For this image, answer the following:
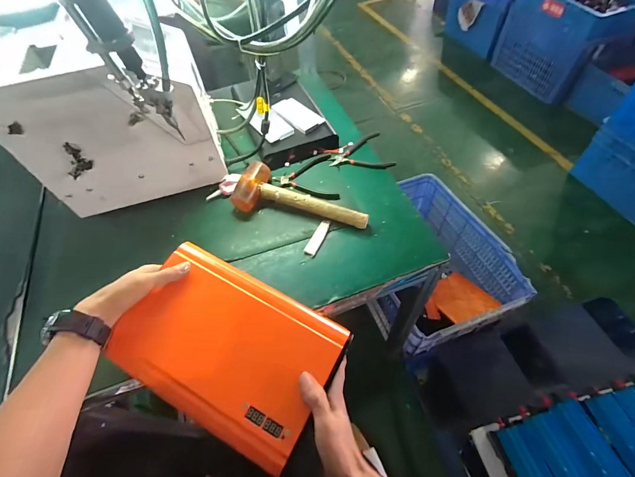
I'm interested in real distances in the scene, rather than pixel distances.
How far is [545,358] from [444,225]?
57.4cm

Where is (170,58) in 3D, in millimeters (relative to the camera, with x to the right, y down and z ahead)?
(-265, -323, 572)

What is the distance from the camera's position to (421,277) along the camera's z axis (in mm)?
596

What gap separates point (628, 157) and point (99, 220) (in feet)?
6.375

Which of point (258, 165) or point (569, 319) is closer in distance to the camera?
point (258, 165)

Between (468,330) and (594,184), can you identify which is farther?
(594,184)

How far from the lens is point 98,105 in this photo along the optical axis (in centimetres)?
51.1

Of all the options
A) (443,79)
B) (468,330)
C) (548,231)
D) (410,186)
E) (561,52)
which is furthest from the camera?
(443,79)

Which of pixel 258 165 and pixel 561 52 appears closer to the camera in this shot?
pixel 258 165

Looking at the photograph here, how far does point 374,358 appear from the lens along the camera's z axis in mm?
1164

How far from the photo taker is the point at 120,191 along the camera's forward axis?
25.58 inches

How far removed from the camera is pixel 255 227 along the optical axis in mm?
648

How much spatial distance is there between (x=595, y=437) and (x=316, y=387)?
0.651m

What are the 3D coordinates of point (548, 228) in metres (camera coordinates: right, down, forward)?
(1.071, -0.046, 1.472)

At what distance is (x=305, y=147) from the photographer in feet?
2.445

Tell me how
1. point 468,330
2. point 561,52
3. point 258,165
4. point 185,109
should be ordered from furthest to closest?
point 561,52 → point 468,330 → point 258,165 → point 185,109

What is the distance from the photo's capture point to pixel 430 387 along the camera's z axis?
42.12 inches

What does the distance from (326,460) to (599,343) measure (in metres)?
1.142

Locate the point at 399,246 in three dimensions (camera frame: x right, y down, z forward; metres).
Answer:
(0.152, 0.015, 0.590)

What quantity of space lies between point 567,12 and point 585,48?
22.1cm

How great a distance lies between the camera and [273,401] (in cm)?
39.5

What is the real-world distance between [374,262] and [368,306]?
638 mm

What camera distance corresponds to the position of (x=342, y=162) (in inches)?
28.77
